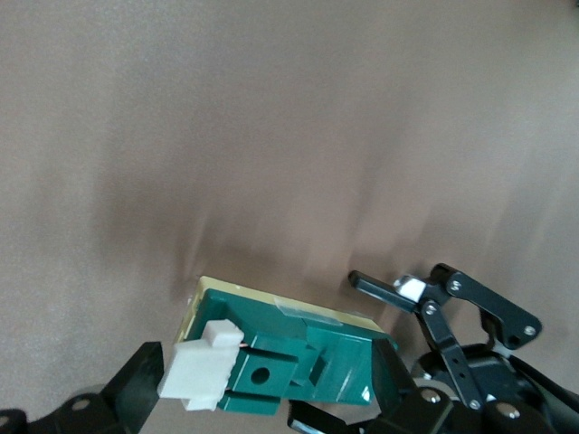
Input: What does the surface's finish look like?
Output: It is a plain greyish-brown with soft, blurry streaks of light and shadow.
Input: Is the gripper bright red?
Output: No, the gripper is black.
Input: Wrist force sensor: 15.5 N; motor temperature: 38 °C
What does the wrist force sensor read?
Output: The wrist force sensor reads 15.5 N.
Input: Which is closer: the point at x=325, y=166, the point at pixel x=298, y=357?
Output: Should be the point at pixel x=298, y=357.
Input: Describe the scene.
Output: A green block-like part with a pale yellow edge and a white piece attached sits near the bottom of the view, between black gripper parts. The black linkage on the right has several silver screws. Behind them is a mostly empty greyish-brown surface with soft shadows.
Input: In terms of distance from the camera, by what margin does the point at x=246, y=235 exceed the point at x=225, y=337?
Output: 0.039 m.
